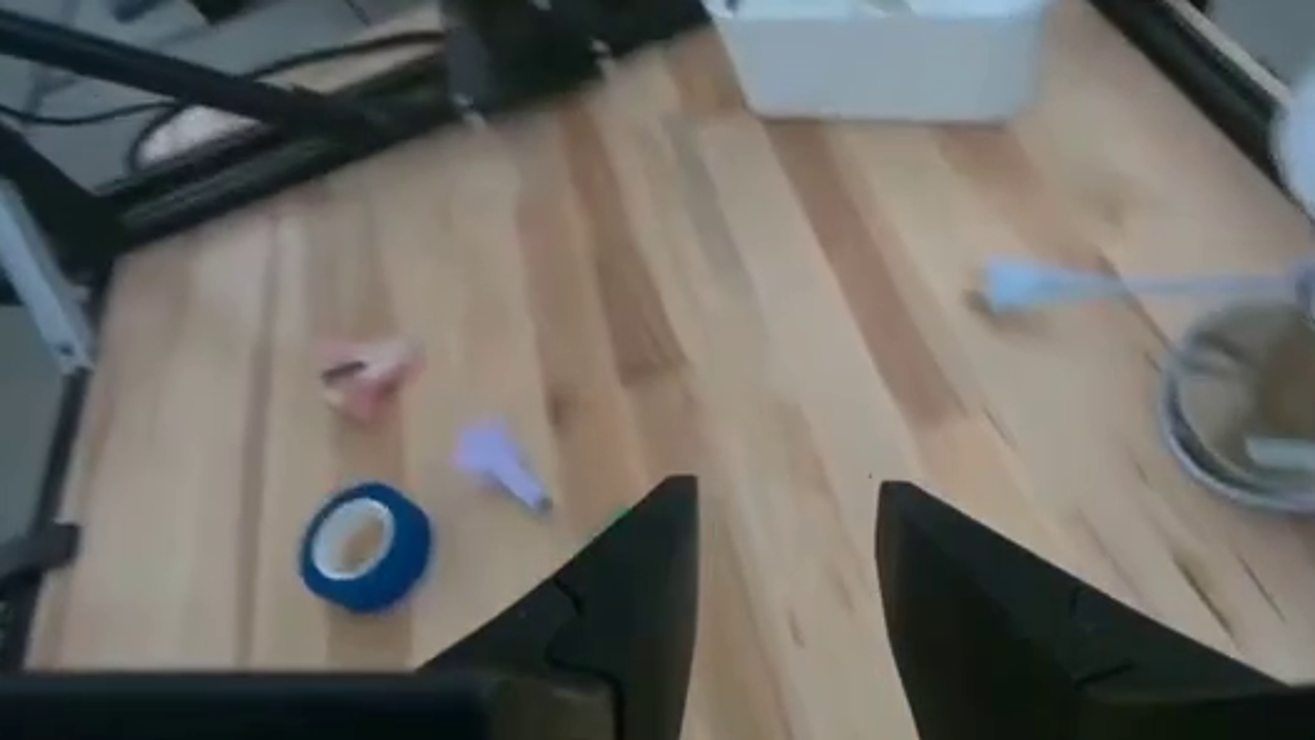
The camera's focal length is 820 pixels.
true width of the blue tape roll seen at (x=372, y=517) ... 6.4 cm
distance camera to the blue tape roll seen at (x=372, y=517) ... 41.9 cm
